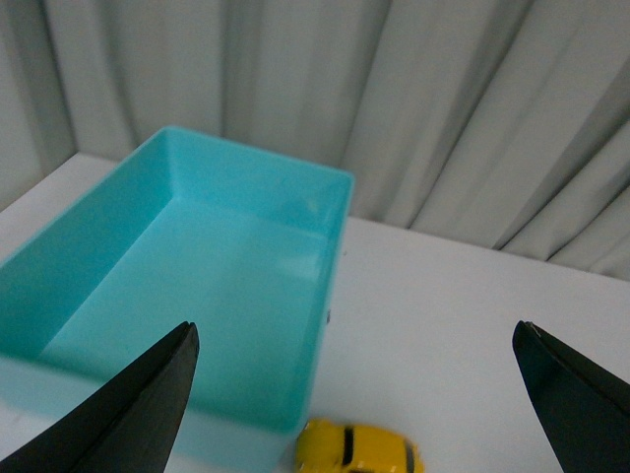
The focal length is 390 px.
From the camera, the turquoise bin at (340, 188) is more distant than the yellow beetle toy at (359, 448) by 179 mm.
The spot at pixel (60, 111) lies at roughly 511 mm from the camera.
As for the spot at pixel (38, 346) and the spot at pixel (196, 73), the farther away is the spot at pixel (196, 73).
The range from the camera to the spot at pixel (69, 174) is 530 mm.
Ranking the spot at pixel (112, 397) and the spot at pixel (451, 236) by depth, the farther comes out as the spot at pixel (451, 236).
